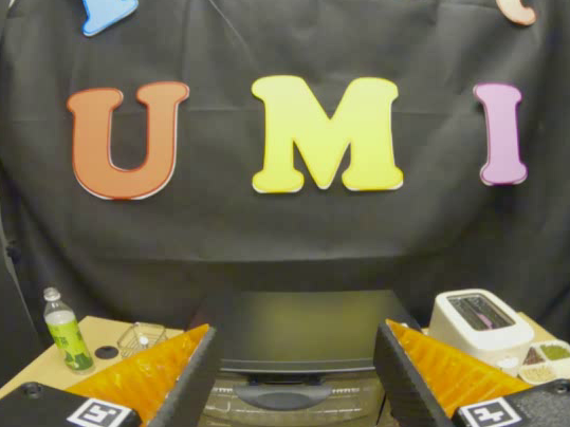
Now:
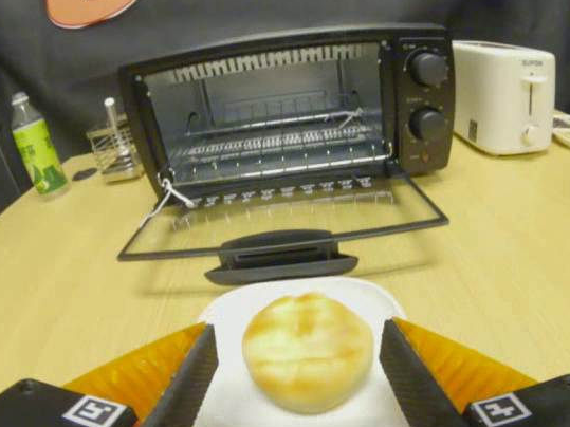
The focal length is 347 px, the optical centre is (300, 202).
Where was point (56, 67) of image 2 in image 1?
[79, 230]
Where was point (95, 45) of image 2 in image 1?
[119, 223]
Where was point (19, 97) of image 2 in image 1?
[50, 295]
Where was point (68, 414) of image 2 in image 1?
on the gripper
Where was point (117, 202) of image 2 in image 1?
hidden
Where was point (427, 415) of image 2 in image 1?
on the gripper
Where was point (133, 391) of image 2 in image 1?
on the gripper
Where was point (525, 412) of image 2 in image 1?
on the gripper
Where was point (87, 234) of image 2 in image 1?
out of view
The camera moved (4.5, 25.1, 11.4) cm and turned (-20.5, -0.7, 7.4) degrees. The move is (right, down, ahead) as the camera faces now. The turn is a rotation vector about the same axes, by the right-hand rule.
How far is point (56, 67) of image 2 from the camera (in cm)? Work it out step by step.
Match in image 1: (79, 230)
Lens distortion: too large to triangulate
Depth ≈ 59.8 cm
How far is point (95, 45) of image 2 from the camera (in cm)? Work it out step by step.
Match in image 1: (119, 223)
Lens distortion: too large to triangulate
Depth ≈ 59.8 cm
